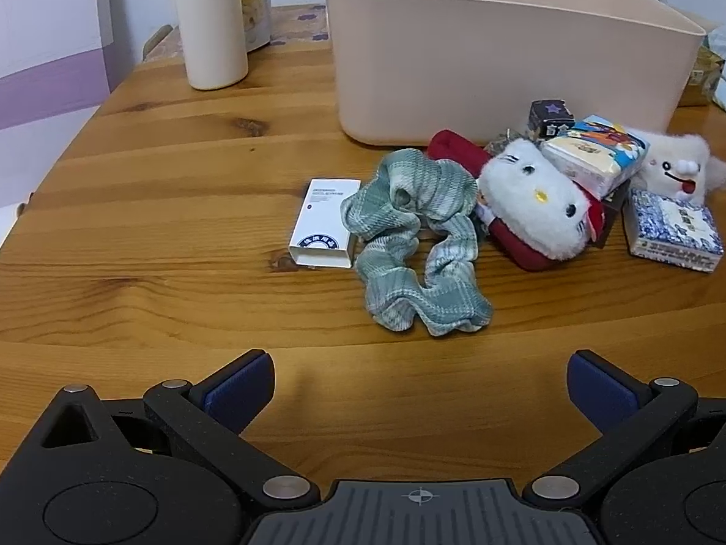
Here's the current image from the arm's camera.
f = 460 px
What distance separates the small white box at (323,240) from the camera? About 23.8 cm
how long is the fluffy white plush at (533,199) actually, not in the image About 6.6 cm
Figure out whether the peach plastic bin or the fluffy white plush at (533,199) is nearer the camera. The fluffy white plush
